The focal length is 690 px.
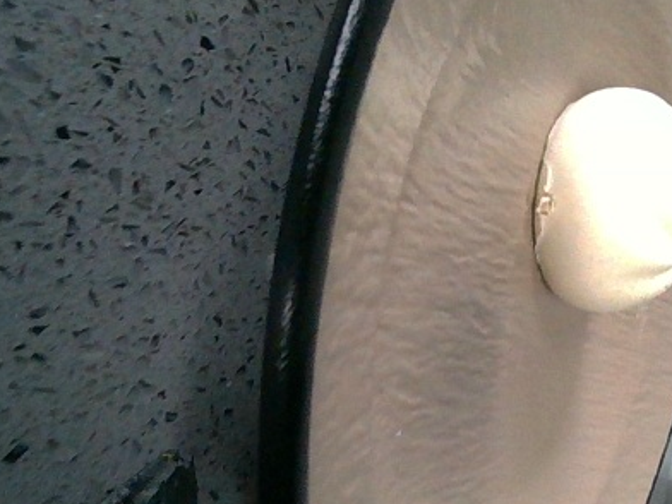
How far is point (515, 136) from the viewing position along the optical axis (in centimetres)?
15.7

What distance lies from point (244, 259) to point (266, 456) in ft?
0.205

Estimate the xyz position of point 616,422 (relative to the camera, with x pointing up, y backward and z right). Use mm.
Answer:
(-58, -219, 95)

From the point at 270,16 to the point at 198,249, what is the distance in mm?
44

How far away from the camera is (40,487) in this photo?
0.103 metres

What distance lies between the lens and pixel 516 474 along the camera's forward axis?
186 millimetres

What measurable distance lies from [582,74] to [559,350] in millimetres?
79

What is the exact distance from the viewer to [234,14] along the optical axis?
0.122m

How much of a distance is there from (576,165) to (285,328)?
0.367 feet

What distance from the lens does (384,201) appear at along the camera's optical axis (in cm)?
9.1

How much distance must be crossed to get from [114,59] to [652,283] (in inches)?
5.07

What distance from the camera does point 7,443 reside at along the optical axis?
0.098 metres

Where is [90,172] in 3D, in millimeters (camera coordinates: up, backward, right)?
(11, -104, -35)

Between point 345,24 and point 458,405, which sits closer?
point 345,24

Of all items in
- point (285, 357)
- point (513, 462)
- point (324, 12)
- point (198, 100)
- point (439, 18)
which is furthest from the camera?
point (513, 462)

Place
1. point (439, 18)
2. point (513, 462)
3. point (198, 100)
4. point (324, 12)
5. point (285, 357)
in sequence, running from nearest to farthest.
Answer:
point (285, 357), point (439, 18), point (198, 100), point (324, 12), point (513, 462)

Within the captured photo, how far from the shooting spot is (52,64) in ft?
0.323

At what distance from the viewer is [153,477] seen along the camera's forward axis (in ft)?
0.297

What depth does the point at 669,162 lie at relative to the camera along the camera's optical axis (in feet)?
0.509

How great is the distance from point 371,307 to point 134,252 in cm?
4.1

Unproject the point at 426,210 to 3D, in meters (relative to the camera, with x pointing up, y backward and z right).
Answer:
(0.008, -0.131, 0.017)

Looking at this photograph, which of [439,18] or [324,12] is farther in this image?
[324,12]

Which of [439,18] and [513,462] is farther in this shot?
[513,462]
